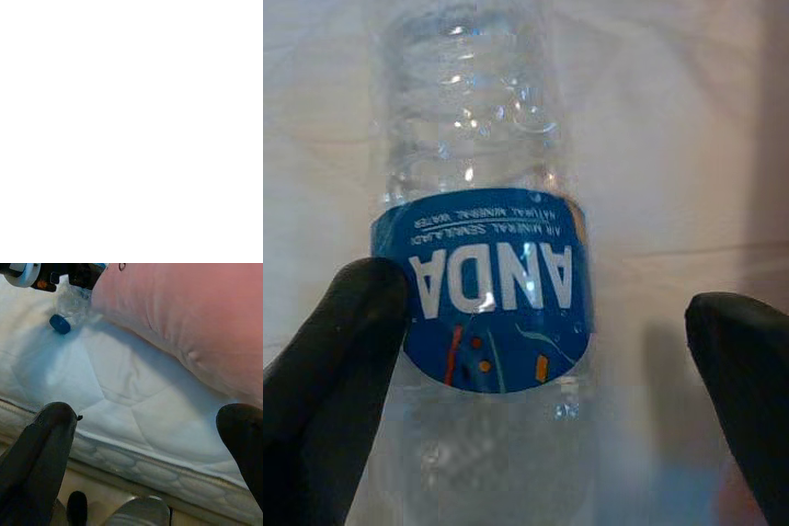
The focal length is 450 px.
Query: Estimate depth: pixel [346, 391].
(1) 0.041 m (2) 0.016 m (3) 0.066 m (4) 0.026 m
Result: 3
Query: Estimate depth: pixel [721, 316].
(1) 0.088 m (2) 0.048 m (3) 0.161 m (4) 0.026 m
Result: 1
Query: Estimate depth: pixel [326, 225].
(1) 0.140 m (2) 0.217 m
Result: 1
Query: Estimate depth: pixel [656, 155].
(1) 0.152 m (2) 0.078 m
Result: 1
Query: Estimate depth: pixel [484, 132].
(1) 0.116 m (2) 0.054 m
Result: 1
Query: Estimate depth: pixel [763, 439].
(1) 0.143 m (2) 0.273 m (3) 0.075 m (4) 0.522 m
Result: 3
Query: Can you tell if pixel [756, 310] is more than 0.2 m away from the camera?
(1) Yes (2) No
Result: 2
